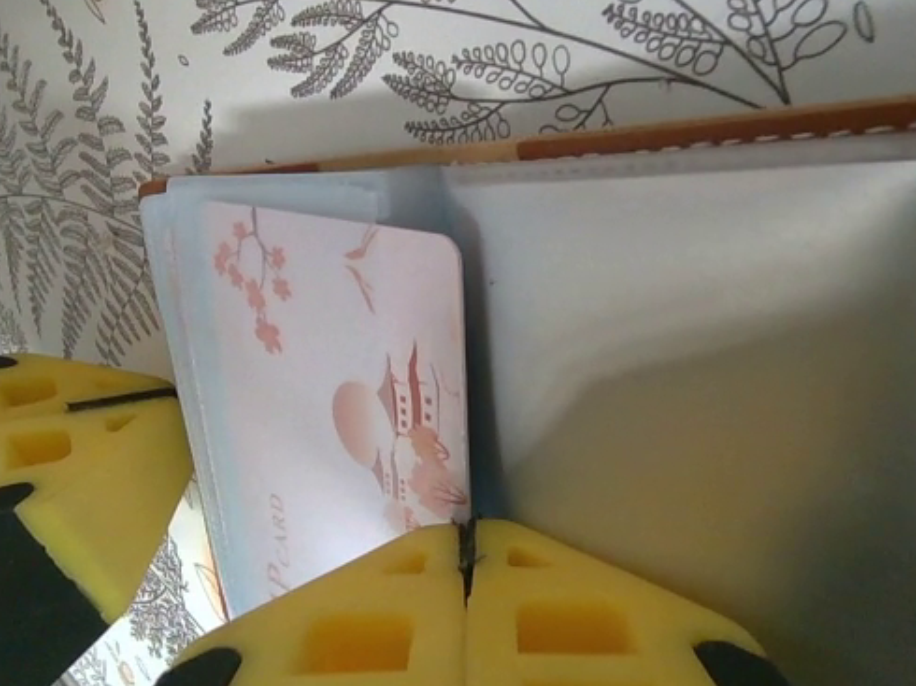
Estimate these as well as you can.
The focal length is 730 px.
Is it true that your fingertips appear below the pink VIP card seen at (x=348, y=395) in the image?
yes

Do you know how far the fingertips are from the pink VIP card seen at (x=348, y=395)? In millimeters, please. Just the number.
27

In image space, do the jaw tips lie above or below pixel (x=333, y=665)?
above

